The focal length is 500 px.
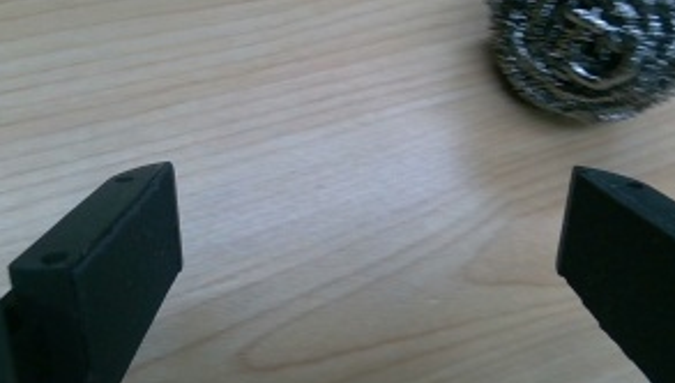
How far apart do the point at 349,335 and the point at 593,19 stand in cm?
10.2

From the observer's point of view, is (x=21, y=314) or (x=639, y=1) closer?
(x=21, y=314)

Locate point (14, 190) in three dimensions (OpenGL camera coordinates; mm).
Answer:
(-83, 0, -125)

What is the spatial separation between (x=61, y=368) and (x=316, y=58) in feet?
0.389

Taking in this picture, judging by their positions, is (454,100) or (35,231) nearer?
(35,231)

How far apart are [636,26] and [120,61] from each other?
143mm

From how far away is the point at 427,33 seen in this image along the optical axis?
0.171 metres

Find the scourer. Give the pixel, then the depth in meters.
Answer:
[602,5], 0.127 meters

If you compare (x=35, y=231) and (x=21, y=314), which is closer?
(x=21, y=314)

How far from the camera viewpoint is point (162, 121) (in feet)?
0.461

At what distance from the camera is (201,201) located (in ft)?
0.434

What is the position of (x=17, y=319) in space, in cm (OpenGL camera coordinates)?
(-4.1, -1.6, -6.3)

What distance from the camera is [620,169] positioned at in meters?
0.157

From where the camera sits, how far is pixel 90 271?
65mm

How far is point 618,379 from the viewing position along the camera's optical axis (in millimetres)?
128

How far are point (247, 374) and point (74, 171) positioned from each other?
0.227ft

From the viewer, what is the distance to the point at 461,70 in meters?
0.166

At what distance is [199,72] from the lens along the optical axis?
0.150m
